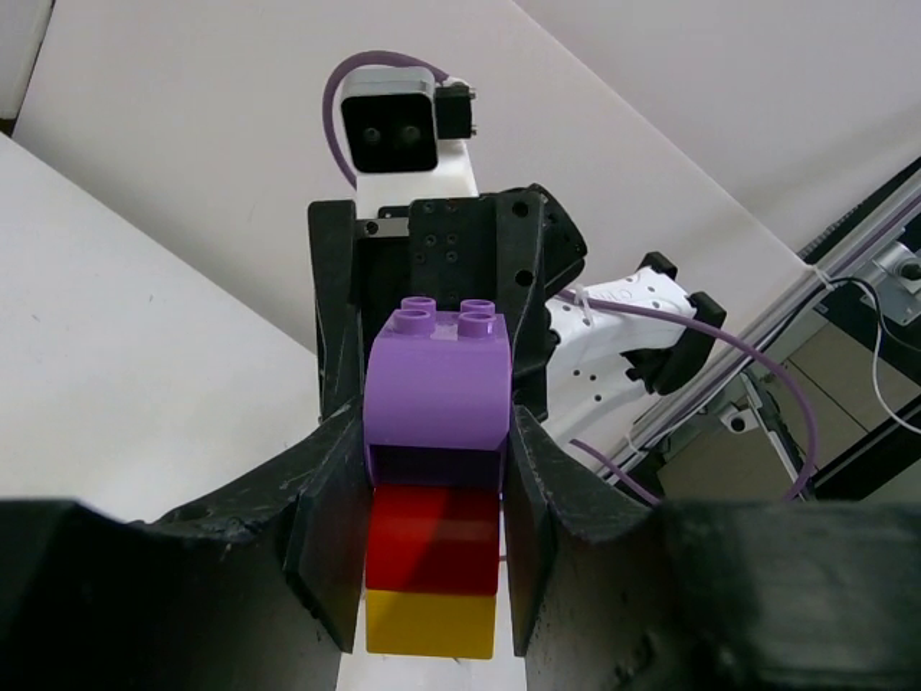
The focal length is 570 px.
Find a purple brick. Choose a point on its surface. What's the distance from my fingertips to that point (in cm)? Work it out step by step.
Where the fingertips would meet: pixel (437, 414), depth ~ 14.9 cm
Purple brick: pixel (439, 366), depth ~ 12.6 cm
Forward = object depth - fingertip depth = 12.6 - 14.9 = -2.3 cm
Right of the fingertips ~ 0.1 cm
Down from the fingertips ~ -1.3 cm
Distance = sqrt(forward**2 + right**2 + down**2) = sqrt((-2.3)**2 + 0.1**2 + (-1.3)**2) = 2.6 cm
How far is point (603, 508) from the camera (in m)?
0.08
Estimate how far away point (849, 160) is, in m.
0.72
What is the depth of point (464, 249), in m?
0.26
